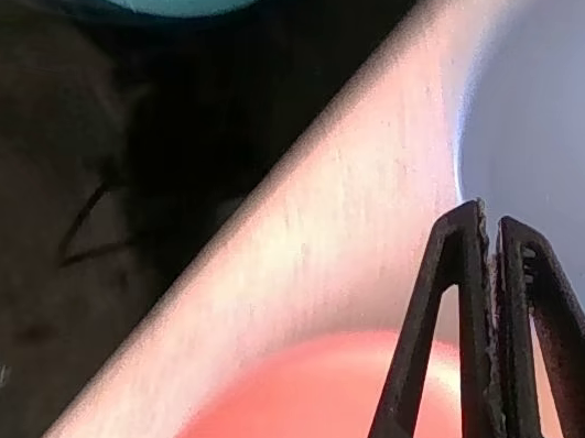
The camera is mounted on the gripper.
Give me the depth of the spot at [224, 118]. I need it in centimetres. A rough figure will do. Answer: The spot at [224, 118] sits 32cm from the camera.
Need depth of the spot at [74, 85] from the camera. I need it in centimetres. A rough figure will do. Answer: The spot at [74, 85] lies at roughly 31cm from the camera.
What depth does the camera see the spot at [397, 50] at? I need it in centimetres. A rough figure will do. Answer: The spot at [397, 50] lies at roughly 33cm from the camera.
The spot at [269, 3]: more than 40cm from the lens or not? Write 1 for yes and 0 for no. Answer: 0
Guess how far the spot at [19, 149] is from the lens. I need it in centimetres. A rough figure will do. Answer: The spot at [19, 149] has a depth from the camera of 31cm.
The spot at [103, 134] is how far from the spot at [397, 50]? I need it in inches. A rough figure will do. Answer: The distance of the spot at [397, 50] from the spot at [103, 134] is about 5in.
